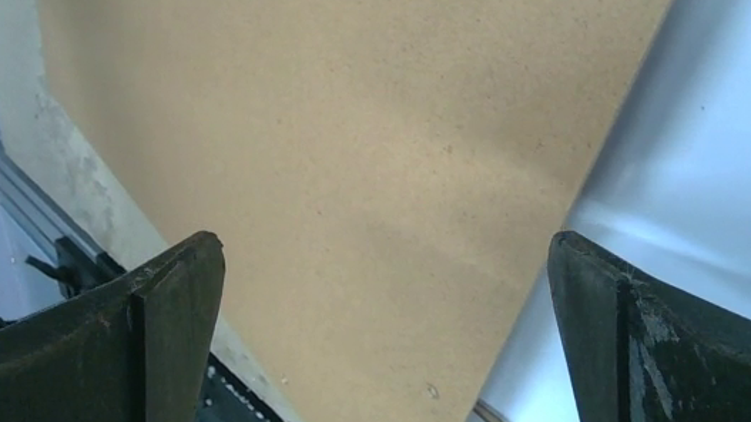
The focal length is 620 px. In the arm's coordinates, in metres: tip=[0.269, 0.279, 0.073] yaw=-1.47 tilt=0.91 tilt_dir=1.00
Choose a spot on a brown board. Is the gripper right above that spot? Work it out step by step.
Brown board: pixel (352, 6)
Going straight down, the gripper lands at: (511, 184)
Offset right in the image ≈ -0.069 m
Offset up in the image ≈ 0.046 m
Image right, in the arm's axes = (cos(yaw), sin(yaw)) = (cos(-1.47), sin(-1.47)) = (0.101, -0.995)
Image up, in the arm's axes = (-sin(yaw), cos(yaw)) = (0.995, 0.101)
Move = offset right * image right + offset up * image up = -0.069 * (0.101, -0.995) + 0.046 * (0.995, 0.101) = (0.039, 0.073) m
Target = tip + move = (0.269, 0.279) + (0.039, 0.073) = (0.308, 0.352) m
Distance to move = sqrt(0.039^2 + 0.073^2) = 0.083 m
Lined up (within 0.02 m)? 0.083 >= 0.02, so no
